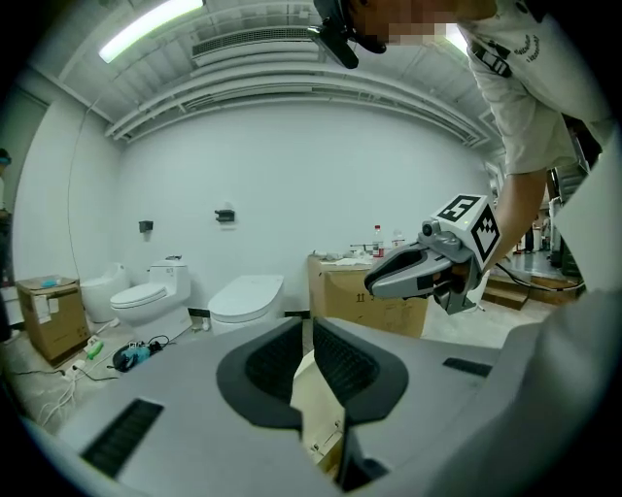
The point at (213, 173) lies at roughly one hundred thirty-five centimetres from the camera.
The distance of the point at (306, 139) from the point at (268, 206) is about eighty-nine centimetres.
Taking depth into account, the point at (213, 173) and the point at (181, 271) are one hundred eight centimetres apart.
From the lens, the point at (327, 124) is about one hundred forty-six centimetres away.
The range from the camera to the point at (412, 287) is fifteen centimetres.
As the crow flies, the point at (327, 124) to the point at (412, 287) is two hundred centimetres.
When the point at (181, 271) and the point at (306, 139) are compared by distance to the camera, the closer is the point at (181, 271).
